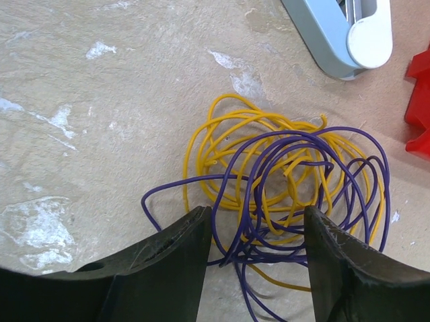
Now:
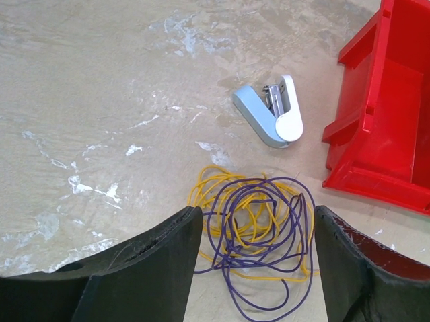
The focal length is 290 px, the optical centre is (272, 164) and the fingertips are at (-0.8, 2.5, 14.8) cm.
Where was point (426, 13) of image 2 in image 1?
out of view
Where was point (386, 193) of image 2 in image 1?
out of view
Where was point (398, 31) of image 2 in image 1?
out of view
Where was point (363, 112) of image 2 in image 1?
out of view
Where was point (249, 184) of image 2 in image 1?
[294, 133]
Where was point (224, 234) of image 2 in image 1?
[246, 211]
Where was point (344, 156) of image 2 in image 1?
out of view
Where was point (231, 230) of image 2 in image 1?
[258, 205]
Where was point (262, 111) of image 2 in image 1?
[328, 10]
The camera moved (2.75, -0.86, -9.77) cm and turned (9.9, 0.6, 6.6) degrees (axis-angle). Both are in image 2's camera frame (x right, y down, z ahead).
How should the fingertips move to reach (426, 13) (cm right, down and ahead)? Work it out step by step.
Same point in image 1: out of view, so can't triangulate
Depth ~ 25.6 cm
Right of the camera ~ 13.8 cm
Down from the camera ~ -13.5 cm
Offset = (right, down, depth) - fingertips = (13.8, -13.5, 25.6) - (-0.8, 2.5, 14.8) = (14.6, -16.0, 10.8) cm
Would closing now pinch that exact spot? no
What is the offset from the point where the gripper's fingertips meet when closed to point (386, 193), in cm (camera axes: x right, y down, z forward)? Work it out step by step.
Same point in image 1: out of view, so can't triangulate
Depth ~ 26.0 cm
Right of the camera = (x - centre x) * depth / focal length = (386 - 272) * 26.0 / 290 = 10.2 cm
Down from the camera = (y - centre y) * depth / focal length = (193 - 164) * 26.0 / 290 = 2.6 cm
Offset = (right, down, depth) - fingertips = (10.2, 2.6, 26.0) - (-0.8, 2.5, 14.8) = (11.0, 0.1, 11.2) cm
Would closing now pinch that exact spot? no
